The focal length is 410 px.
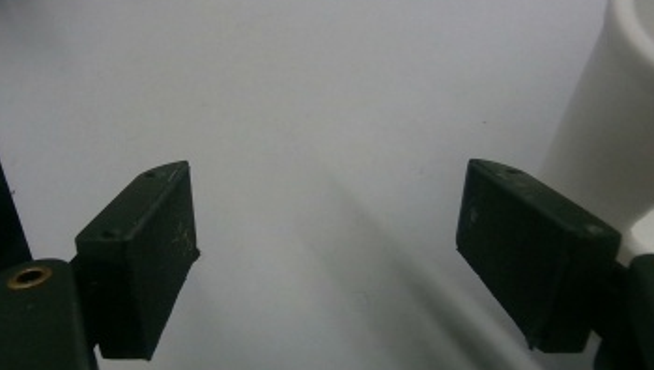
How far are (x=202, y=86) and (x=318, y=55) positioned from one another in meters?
0.062

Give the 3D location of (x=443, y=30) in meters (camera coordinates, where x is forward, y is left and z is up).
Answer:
(0.200, -0.055, 0.074)

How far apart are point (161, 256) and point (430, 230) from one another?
99mm

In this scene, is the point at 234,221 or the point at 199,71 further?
the point at 199,71

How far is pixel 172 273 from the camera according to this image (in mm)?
85

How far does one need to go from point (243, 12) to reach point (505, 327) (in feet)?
0.675

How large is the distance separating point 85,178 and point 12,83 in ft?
0.353

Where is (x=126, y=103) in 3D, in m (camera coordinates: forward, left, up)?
(0.211, 0.108, 0.044)

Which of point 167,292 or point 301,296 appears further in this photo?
point 301,296

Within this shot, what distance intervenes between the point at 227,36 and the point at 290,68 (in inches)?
1.95

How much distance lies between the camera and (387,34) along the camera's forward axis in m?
0.205

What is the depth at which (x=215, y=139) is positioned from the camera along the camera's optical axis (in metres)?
0.188

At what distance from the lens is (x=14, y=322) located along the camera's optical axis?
55 mm

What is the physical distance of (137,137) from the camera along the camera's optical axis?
0.197 meters

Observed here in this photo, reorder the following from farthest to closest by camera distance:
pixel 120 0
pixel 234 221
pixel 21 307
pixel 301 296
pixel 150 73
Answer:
pixel 120 0 → pixel 150 73 → pixel 234 221 → pixel 301 296 → pixel 21 307

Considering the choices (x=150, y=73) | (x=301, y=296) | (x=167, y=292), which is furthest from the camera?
(x=150, y=73)

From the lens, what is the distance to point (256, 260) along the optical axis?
15.4 centimetres

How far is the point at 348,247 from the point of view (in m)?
0.151

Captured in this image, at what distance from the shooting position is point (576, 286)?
74mm

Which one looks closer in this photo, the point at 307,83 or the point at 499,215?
the point at 499,215

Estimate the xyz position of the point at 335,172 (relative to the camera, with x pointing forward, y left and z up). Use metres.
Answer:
(0.168, -0.003, 0.005)

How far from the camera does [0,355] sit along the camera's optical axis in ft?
0.164

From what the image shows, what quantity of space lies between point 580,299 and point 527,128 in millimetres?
105
